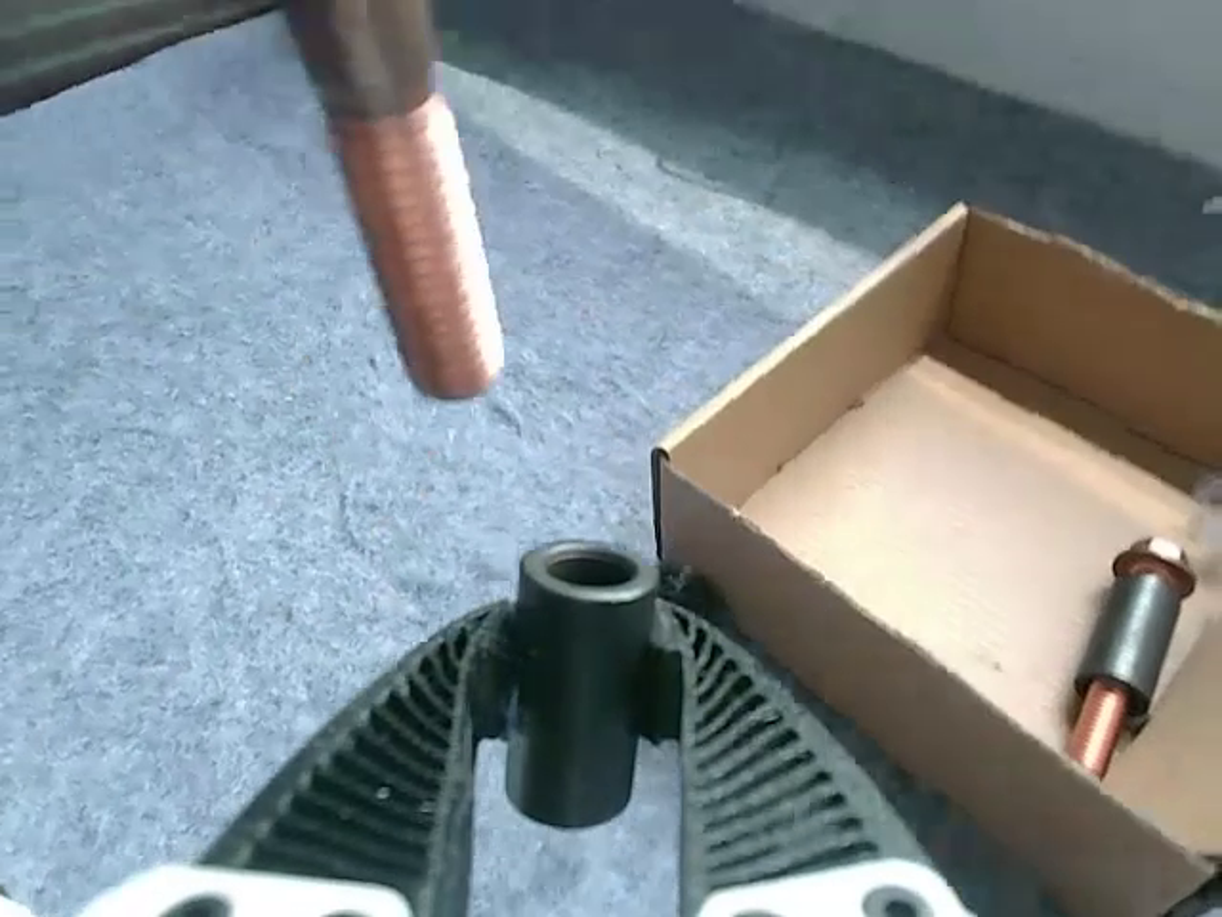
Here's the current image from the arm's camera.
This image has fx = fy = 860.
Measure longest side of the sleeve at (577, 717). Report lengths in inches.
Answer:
1.6
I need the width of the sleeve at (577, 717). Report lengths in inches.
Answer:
0.7
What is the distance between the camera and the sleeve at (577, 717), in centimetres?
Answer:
11.6
